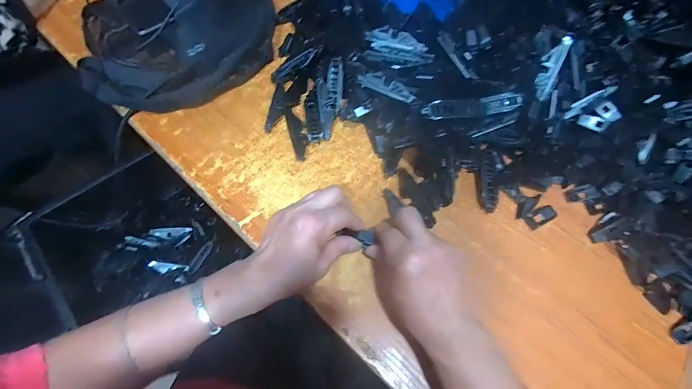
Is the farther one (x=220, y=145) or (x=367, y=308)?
(x=220, y=145)

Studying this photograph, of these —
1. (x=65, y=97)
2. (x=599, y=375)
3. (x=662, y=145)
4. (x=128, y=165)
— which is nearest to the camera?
(x=599, y=375)

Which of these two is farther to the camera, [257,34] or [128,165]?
[128,165]

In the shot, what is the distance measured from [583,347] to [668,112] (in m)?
0.30

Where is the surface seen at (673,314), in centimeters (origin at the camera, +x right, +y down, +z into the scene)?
(35.8, 13.2, 34.9)

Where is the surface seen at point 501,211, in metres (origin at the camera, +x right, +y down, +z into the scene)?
(0.190, 0.021, 0.395)

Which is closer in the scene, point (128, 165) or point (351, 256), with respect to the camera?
point (351, 256)

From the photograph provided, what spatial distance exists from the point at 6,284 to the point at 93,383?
0.51 metres

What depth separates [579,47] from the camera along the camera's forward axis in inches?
15.47

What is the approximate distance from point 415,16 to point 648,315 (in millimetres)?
453

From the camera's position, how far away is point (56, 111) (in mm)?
602

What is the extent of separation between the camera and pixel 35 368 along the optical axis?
0.26 metres

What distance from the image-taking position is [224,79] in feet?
1.48

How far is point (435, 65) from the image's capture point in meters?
0.41

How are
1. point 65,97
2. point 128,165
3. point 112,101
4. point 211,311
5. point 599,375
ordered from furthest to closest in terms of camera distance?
point 128,165 → point 65,97 → point 112,101 → point 599,375 → point 211,311

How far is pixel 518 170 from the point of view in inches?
15.94

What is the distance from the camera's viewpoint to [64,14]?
514 mm

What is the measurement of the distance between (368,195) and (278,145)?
13.5 cm

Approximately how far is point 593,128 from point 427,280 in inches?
12.18

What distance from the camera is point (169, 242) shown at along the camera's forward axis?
72.4cm

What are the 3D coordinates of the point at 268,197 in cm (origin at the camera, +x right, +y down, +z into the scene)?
(-9.4, 0.3, 39.7)

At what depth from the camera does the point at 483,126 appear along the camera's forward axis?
1.278ft

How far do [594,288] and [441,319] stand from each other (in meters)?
0.22
